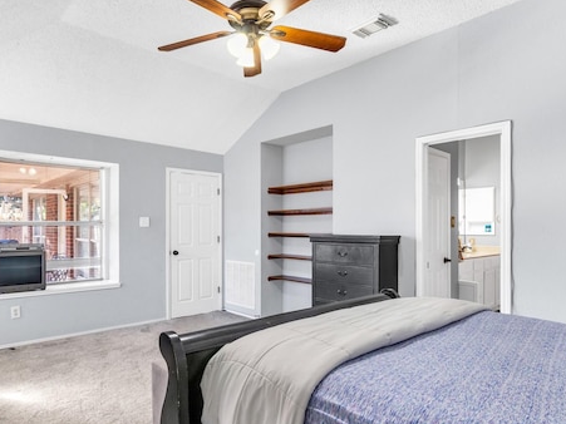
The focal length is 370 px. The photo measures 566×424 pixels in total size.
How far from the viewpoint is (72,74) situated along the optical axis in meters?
3.44

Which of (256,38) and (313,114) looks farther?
(313,114)

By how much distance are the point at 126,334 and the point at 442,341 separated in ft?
12.2

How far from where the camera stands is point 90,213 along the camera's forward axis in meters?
4.53

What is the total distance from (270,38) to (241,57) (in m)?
0.21

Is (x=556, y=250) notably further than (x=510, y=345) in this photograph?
Yes

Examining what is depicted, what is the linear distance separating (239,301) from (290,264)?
36.2 inches

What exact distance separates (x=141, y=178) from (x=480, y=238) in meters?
5.24

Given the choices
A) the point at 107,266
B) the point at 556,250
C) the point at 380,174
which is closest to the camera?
the point at 556,250

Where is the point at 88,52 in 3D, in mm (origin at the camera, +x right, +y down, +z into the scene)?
(-1783, -1461, 3289)

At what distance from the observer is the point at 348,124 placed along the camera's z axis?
13.6ft

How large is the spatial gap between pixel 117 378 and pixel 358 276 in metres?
2.28

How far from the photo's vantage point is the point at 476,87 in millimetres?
3314

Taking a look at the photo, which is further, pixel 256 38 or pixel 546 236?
pixel 546 236

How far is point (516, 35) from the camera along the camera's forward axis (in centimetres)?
313

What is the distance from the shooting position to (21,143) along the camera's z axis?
374 centimetres

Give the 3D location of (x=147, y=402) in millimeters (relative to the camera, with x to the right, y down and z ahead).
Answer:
(-987, 1383, 2571)

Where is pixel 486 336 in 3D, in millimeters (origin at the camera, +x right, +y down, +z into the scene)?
(822, 515, 1620)

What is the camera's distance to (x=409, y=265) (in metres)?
3.64

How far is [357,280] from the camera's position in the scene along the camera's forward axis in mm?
3530

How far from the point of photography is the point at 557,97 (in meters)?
2.94

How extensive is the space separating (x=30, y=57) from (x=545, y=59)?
162 inches

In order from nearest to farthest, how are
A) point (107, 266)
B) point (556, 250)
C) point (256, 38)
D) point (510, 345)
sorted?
point (510, 345) < point (256, 38) < point (556, 250) < point (107, 266)
